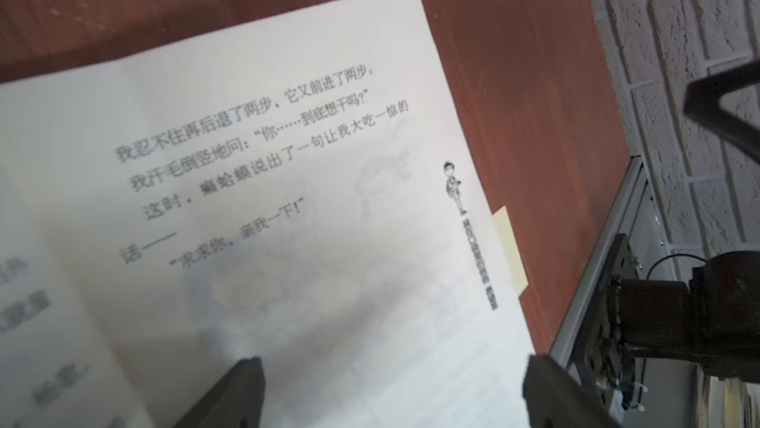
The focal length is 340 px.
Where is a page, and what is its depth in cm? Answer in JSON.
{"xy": [244, 172], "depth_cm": 11.3}
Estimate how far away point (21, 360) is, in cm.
8.1
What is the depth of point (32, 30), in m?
0.093
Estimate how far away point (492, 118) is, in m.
0.251
